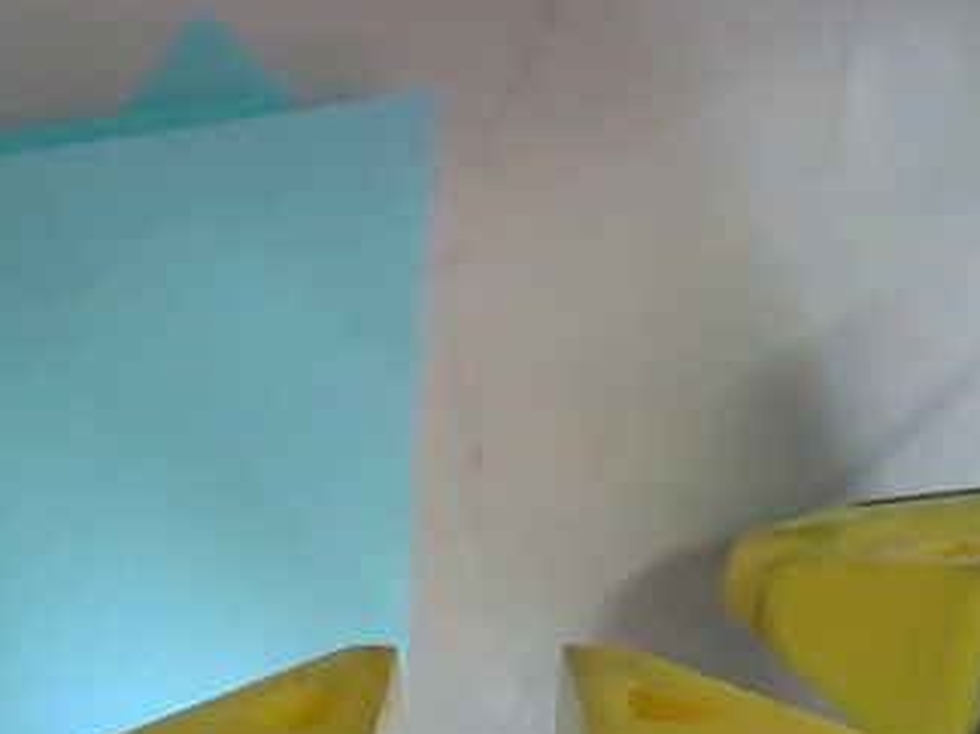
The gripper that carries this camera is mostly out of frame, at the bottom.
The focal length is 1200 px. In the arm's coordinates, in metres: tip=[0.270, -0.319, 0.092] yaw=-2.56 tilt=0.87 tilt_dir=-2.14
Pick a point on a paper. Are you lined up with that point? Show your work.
Paper: pixel (50, 417)
Spot straight below the gripper: (23, 499)
Offset right in the image ≈ 0.004 m
Offset up in the image ≈ 0.009 m
Image right, in the arm's axes = (cos(yaw), sin(yaw)) = (cos(-2.56), sin(-2.56)) = (-0.836, -0.549)
Image up, in the arm's axes = (-sin(yaw), cos(yaw)) = (0.549, -0.836)
Move = offset right * image right + offset up * image up = 0.004 * (-0.836, -0.549) + 0.009 * (0.549, -0.836) = (0.002, -0.010) m
New position = tip + move = (0.270, -0.319) + (0.002, -0.010) = (0.272, -0.329) m
Length of the move = sqrt(0.002^2 + (-0.010)^2) = 0.010 m
Lined up (within 0.02 m)? 0.010 < 0.02, so yes
